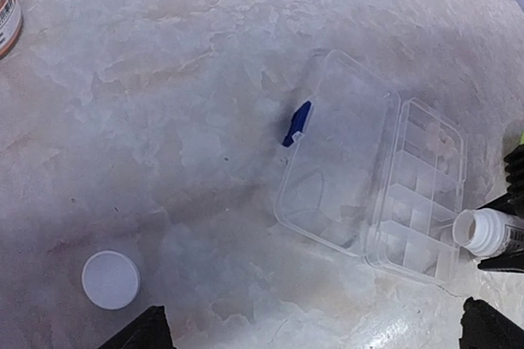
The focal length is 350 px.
From which side of the photo should a sideways-moving cover start so that the white bottle at x=490, y=233 stays visible longer than the round white cap at x=109, y=278, right or left?
Answer:
Left.
If I want a cropped picture showing the round white cap at x=109, y=278 without the white bottle at x=490, y=233, should I cut from the right or left side?
Answer:
Right.
